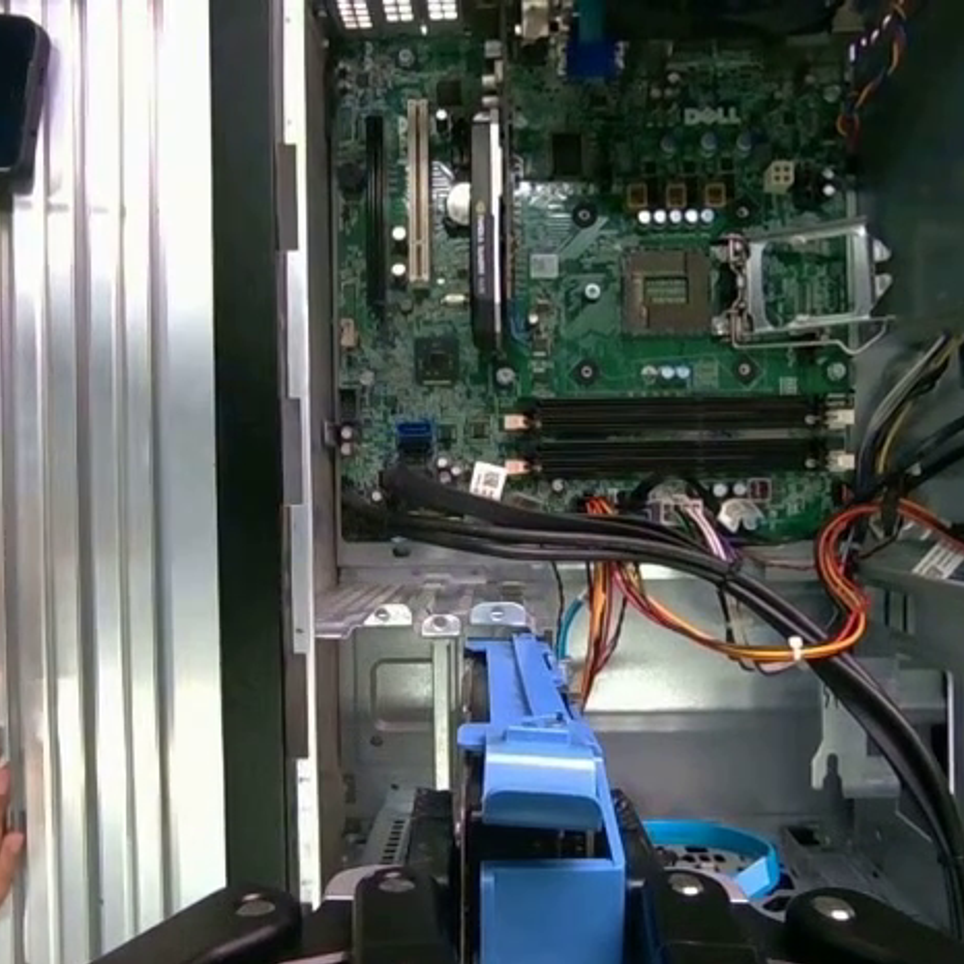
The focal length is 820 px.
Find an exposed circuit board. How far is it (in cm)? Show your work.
Location: (702, 143)
Edge pixels: (589, 491), (593, 79)
Apparent size = sqrt((593 - 589)**2 + (491 - 79)**2) = 412 px
True size ~ 19.7 cm
Distance from the camera = focal length * true size / apparent size = 820 * 19.7 / 412 = 39.2 cm
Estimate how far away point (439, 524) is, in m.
0.330
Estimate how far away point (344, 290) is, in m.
0.394
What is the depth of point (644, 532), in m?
0.332
